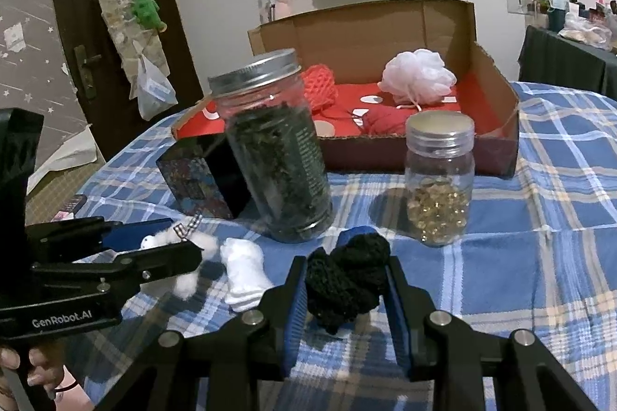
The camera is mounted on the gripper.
Input: Is the big jar narrow enough to fit between fingers that open to 9 cm? True or false?
Output: true
Input: Relative to where the black knitted scrunchie is, is the big jar closer to the lens or farther from it?
Output: farther
Input: On the screen, to get to the black knitted scrunchie, which vertical direction does the big jar need to take?
Output: down
